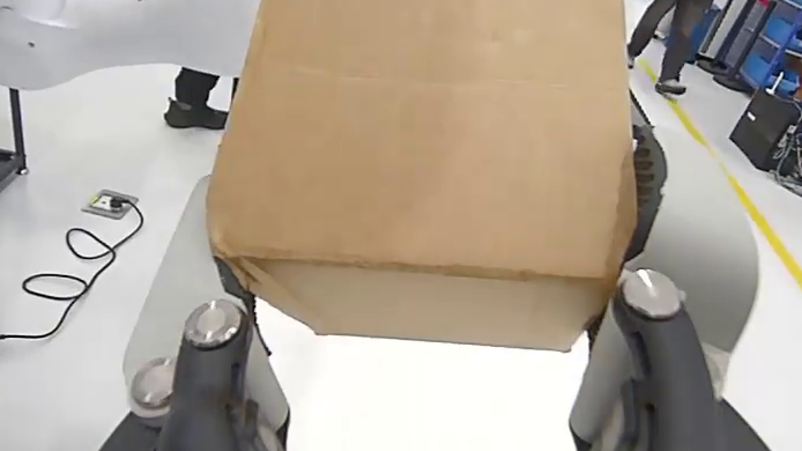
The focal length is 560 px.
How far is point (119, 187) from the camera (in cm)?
182.2
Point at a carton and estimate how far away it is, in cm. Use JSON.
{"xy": [425, 148], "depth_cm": 10.9}
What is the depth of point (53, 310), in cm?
138.2
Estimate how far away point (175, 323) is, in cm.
9.3
